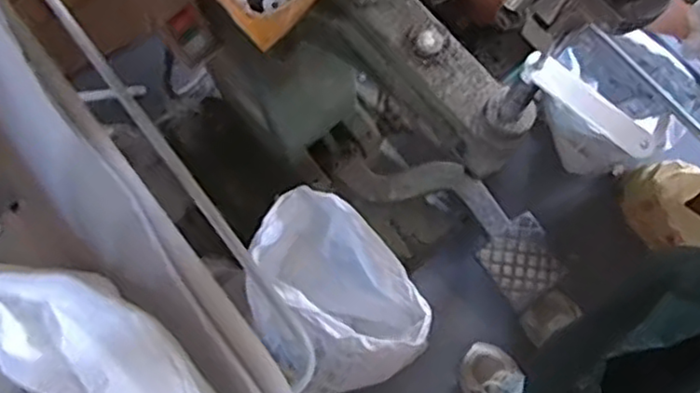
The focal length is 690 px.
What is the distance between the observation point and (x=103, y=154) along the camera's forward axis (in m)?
0.542

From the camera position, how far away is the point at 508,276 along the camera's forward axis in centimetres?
127.6

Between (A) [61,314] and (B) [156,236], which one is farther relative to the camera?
(B) [156,236]

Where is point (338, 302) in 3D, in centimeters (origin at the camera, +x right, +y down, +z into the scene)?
(-2.0, 18.8, 122.3)

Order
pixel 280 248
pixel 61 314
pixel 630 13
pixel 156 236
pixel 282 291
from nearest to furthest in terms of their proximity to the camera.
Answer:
pixel 630 13, pixel 61 314, pixel 156 236, pixel 282 291, pixel 280 248

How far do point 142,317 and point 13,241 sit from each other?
0.250 m

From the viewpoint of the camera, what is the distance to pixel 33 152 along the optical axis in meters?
0.621

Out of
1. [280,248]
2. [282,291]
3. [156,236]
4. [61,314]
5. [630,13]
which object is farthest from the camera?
[280,248]

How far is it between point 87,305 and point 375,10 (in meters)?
0.290

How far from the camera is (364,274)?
3.958ft

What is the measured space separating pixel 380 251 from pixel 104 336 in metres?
0.724

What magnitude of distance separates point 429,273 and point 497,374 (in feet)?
0.755

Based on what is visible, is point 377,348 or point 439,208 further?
point 439,208

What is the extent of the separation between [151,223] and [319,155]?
68.3cm

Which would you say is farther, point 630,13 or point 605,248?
point 605,248

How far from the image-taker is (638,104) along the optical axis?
1294 millimetres

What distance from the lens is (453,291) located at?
4.417 ft

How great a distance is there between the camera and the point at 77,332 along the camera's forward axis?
0.450m

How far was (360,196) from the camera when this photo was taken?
1247 mm

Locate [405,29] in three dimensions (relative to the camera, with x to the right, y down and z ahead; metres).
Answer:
(0.040, -0.119, 0.492)

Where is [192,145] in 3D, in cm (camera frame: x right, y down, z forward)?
(-30.9, -10.0, 137.0)

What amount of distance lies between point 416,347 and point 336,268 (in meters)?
0.225

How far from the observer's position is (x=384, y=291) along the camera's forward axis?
1.180 meters
